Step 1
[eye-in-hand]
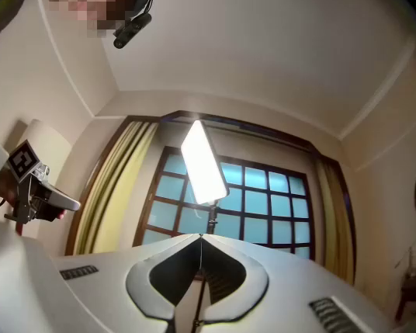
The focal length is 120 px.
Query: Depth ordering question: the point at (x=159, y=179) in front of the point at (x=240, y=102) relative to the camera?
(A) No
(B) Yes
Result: (B)
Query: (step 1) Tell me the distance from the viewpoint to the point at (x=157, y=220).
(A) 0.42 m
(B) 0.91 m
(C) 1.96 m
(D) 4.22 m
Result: (B)
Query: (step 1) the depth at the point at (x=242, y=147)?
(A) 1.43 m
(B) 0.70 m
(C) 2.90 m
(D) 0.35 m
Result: (A)
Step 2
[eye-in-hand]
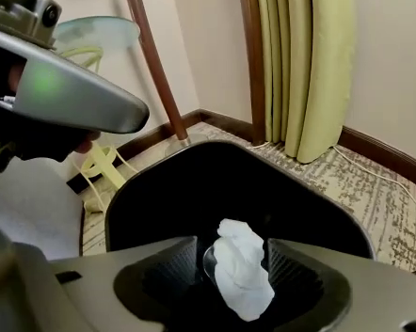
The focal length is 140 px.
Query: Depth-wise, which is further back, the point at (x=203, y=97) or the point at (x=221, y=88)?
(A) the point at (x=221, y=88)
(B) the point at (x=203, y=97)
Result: (B)
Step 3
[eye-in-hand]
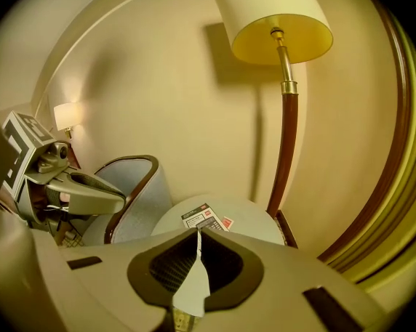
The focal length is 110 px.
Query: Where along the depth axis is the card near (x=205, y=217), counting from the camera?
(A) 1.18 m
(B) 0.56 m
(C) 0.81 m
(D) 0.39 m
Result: (D)
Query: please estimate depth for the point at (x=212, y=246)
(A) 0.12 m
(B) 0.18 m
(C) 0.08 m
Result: (C)
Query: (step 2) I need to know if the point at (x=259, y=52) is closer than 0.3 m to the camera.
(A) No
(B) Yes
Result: (A)
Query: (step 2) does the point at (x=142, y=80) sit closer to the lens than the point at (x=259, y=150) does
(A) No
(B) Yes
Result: (A)
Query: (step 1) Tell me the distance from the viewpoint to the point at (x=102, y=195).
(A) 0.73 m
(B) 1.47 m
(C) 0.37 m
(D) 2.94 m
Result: (A)
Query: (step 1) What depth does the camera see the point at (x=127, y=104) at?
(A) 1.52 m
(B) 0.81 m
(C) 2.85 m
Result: (A)
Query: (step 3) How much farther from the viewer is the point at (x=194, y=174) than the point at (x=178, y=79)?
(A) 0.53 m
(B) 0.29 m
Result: (B)
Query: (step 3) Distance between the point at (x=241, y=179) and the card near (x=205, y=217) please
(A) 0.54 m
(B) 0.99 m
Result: (A)
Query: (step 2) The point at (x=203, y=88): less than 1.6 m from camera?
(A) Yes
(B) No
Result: (A)
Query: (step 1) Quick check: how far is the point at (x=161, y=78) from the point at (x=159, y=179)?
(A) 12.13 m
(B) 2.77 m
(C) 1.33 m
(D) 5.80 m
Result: (C)
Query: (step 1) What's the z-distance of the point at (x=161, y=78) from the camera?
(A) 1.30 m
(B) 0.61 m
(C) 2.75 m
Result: (A)
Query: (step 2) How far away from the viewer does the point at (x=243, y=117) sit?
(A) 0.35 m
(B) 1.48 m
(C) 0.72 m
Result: (C)
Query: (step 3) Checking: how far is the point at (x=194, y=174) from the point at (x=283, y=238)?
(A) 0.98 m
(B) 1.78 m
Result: (A)
